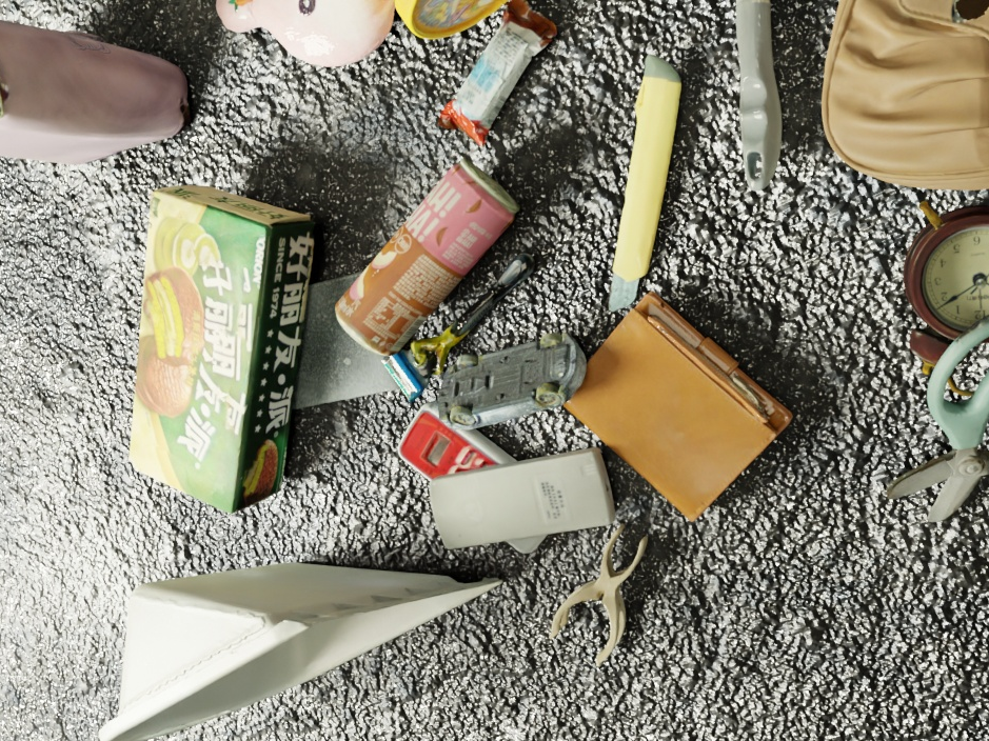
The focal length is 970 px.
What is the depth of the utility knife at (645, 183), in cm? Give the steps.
Edge pixels: (661, 58), (624, 309)
Physical span across the line of sight ≈ 17.4 cm
Apparent span = √((661 − 624)² + (309 − 58)²) = 254 px
Distance from the camera = focal length × physical span / apparent span = 970 × 17.4 / 254 = 66.4 cm
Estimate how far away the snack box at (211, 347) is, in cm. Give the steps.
Edge pixels: (238, 195), (204, 503)
Physical span across the line of sight ≈ 24.6 cm
Apparent span = √((238 − 204)² + (503 − 195)²) = 310 px
Distance from the camera = focal length × physical span / apparent span = 970 × 24.6 / 310 = 77.0 cm
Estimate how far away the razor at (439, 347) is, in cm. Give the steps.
Edge pixels: (388, 374), (533, 264)
Physical span across the line of sight ≈ 13.6 cm
Apparent span = √((533 − 388)² + (374 − 264)²) = 182 px
Distance from the camera = focal length × physical span / apparent span = 970 × 13.6 / 182 = 72.5 cm
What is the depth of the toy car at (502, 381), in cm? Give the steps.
Edge pixels: (436, 401), (586, 362)
Physical span across the line of sight ≈ 11.3 cm
Apparent span = √((586 − 436)² + (401 − 362)²) = 155 px
Distance from the camera = focal length × physical span / apparent span = 970 × 11.3 / 155 = 70.7 cm
